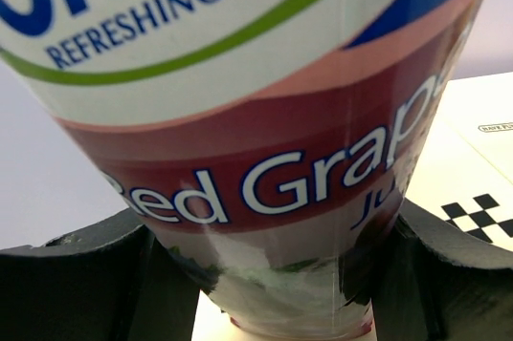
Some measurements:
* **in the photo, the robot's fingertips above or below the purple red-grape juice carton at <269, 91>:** below
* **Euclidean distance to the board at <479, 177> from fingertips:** 180 mm
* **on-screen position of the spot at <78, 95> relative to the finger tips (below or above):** above
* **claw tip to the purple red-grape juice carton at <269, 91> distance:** 104 mm
